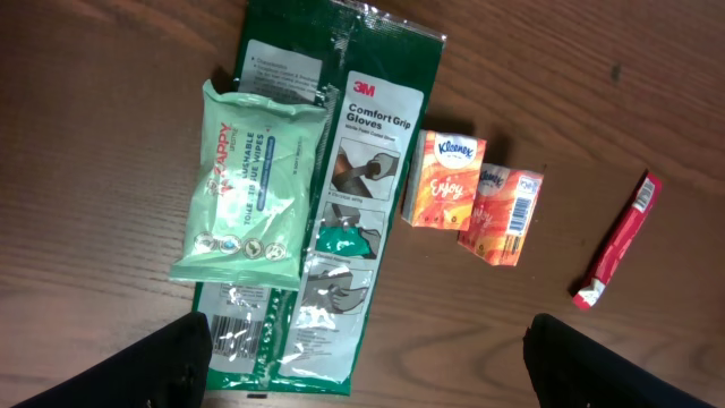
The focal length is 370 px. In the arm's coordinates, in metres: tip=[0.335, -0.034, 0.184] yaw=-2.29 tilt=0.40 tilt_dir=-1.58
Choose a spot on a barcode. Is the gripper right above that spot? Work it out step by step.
Barcode: pixel (235, 332)
Where the gripper would land: (291, 208)
Offset right in the image: about -0.043 m
Offset up in the image: about -0.097 m
Image right, in the arm's axes = (cos(yaw), sin(yaw)) = (cos(-2.29), sin(-2.29)) = (-0.659, -0.752)
Image up, in the arm's axes = (-sin(yaw), cos(yaw)) = (0.752, -0.659)
Move = offset right * image right + offset up * image up = -0.043 * (-0.659, -0.752) + (-0.097) * (0.752, -0.659) = (-0.045, 0.096) m
New position = tip + move = (0.335, -0.034) + (-0.045, 0.096) = (0.290, 0.062) m
Length of the move = sqrt((-0.045)^2 + 0.096^2) = 0.106 m
Lined up (within 0.02 m)? 0.106 >= 0.02, so no
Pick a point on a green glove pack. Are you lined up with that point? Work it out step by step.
Green glove pack: pixel (343, 58)
Where the gripper would land: (291, 208)
Offset right in the image: about 0.041 m
Offset up in the image: about 0.101 m
Image right, in the arm's axes = (cos(yaw), sin(yaw)) = (cos(-2.29), sin(-2.29)) = (-0.659, -0.752)
Image up, in the arm's axes = (-sin(yaw), cos(yaw)) = (0.752, -0.659)
Move = offset right * image right + offset up * image up = 0.041 * (-0.659, -0.752) + 0.101 * (0.752, -0.659) = (0.049, -0.097) m
New position = tip + move = (0.335, -0.034) + (0.049, -0.097) = (0.384, -0.131) m
Length of the move = sqrt(0.049^2 + (-0.097)^2) = 0.109 m
Lined up (within 0.02 m)? 0.109 >= 0.02, so no
